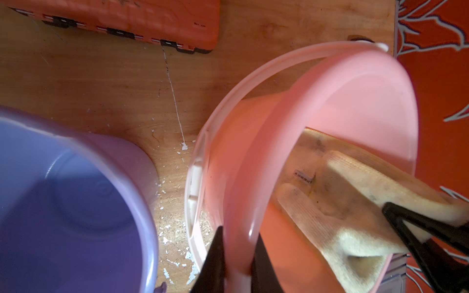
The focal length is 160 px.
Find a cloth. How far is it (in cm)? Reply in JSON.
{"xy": [356, 202], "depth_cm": 19.9}
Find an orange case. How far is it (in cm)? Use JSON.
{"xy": [126, 18], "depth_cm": 21.2}
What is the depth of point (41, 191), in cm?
23.5
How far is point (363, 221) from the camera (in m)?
0.19
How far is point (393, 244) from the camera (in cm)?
17.4
